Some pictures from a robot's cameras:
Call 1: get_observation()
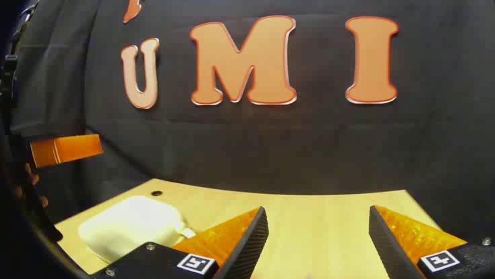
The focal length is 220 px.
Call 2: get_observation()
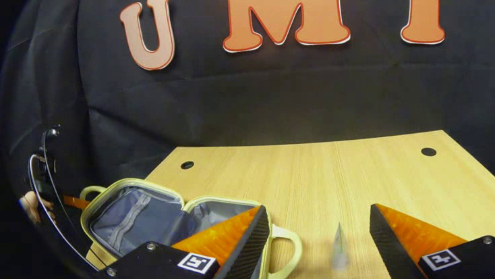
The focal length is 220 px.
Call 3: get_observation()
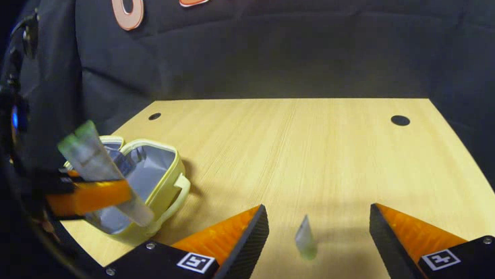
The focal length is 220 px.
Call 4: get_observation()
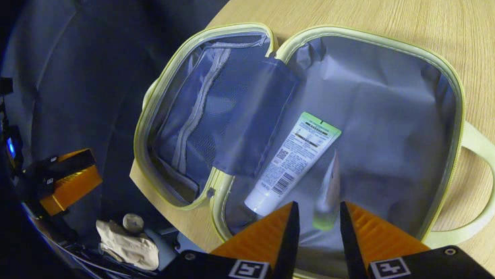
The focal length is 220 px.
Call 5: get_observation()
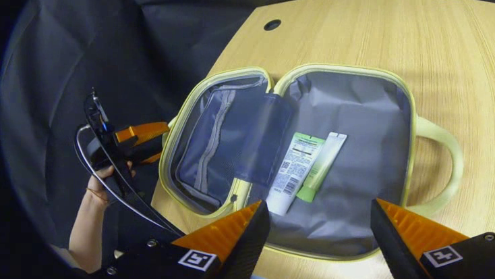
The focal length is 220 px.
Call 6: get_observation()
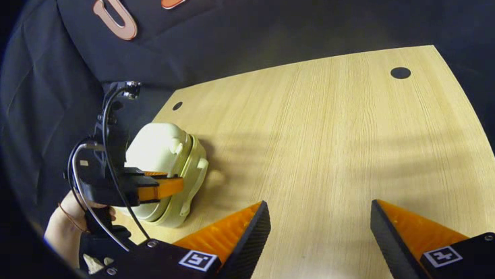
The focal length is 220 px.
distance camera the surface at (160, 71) 36.6 inches
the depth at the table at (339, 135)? 17.3 inches
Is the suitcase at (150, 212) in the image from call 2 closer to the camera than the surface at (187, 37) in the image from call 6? Yes
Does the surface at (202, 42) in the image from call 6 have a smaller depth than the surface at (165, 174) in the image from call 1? Yes
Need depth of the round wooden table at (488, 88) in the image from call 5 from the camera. 7.6 inches
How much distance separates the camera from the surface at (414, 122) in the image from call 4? 7.6 inches
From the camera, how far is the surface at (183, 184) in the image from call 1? 38.5 inches
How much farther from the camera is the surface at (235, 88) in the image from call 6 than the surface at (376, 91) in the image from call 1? 8.9 inches
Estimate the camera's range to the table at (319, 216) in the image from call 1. 23.6 inches
